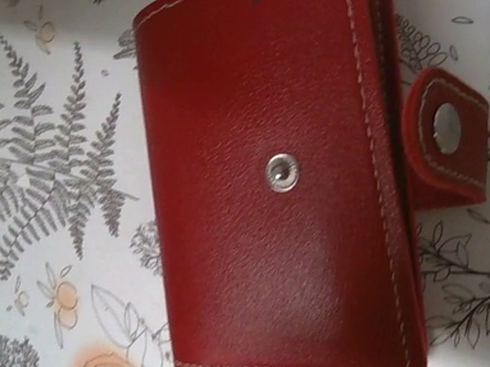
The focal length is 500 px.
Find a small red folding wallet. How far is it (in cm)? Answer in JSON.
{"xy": [294, 167], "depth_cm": 11.8}
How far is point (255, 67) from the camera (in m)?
0.120
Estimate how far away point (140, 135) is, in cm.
17.0
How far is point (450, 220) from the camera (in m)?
0.127
